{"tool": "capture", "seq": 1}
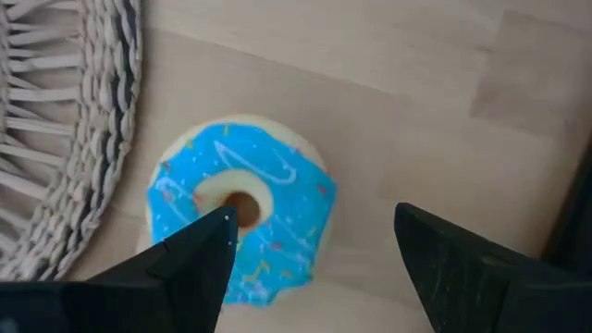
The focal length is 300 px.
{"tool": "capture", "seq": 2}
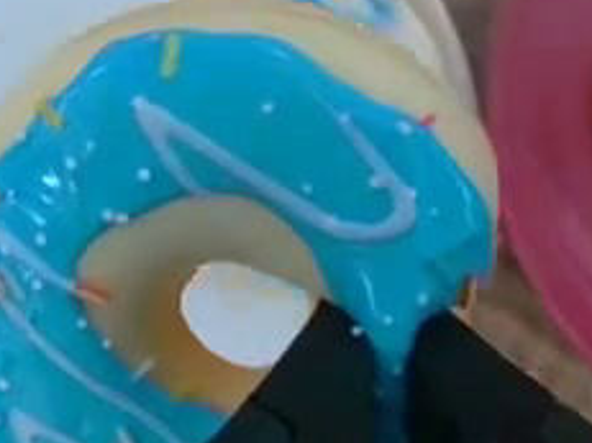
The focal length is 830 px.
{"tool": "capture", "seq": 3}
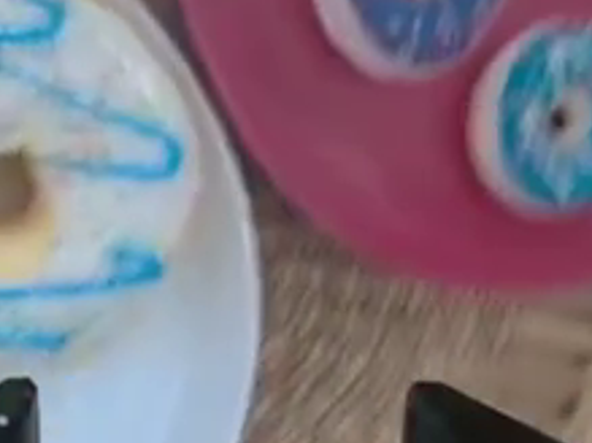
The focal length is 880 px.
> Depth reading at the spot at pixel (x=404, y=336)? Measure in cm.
25.4 centimeters
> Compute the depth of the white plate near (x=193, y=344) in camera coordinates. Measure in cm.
20.5 centimeters
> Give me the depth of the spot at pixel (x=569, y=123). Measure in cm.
24.4 centimeters
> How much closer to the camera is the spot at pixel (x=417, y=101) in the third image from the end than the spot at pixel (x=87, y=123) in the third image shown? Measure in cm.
4.0 centimeters
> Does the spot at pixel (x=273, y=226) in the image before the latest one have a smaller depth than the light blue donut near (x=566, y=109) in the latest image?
yes
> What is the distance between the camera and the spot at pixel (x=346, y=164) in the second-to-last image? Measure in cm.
9.2 centimeters
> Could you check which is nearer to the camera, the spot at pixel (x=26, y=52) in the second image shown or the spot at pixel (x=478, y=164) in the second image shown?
the spot at pixel (x=478, y=164) in the second image shown
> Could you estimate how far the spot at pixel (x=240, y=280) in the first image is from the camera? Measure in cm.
11.9 centimeters
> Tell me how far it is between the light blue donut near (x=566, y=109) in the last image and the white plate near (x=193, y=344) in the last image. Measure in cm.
11.5 centimeters
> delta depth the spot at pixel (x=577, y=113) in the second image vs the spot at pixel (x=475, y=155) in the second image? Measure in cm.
12.9 centimeters
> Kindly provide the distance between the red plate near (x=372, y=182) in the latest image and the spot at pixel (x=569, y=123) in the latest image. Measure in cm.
5.6 centimeters
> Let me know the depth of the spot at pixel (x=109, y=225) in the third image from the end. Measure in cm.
15.0 centimeters
